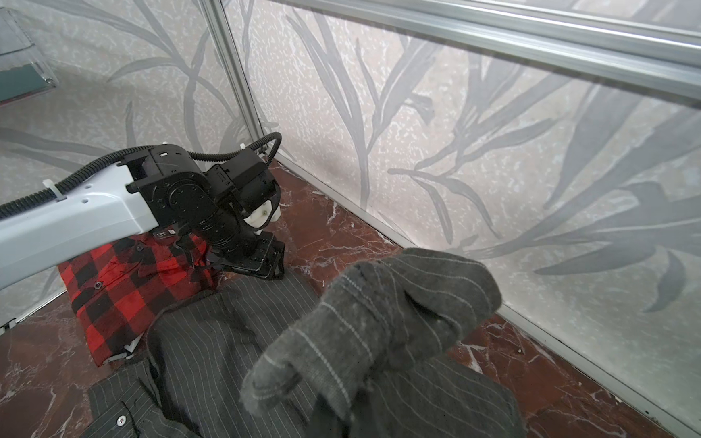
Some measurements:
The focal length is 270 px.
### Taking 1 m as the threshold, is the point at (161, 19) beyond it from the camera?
Nope.

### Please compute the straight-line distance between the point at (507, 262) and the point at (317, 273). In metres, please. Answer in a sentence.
The vector from the point at (507, 262) to the point at (317, 273) has a length of 0.333 m.

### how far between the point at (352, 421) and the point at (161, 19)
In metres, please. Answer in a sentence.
The point at (352, 421) and the point at (161, 19) are 0.720 m apart.

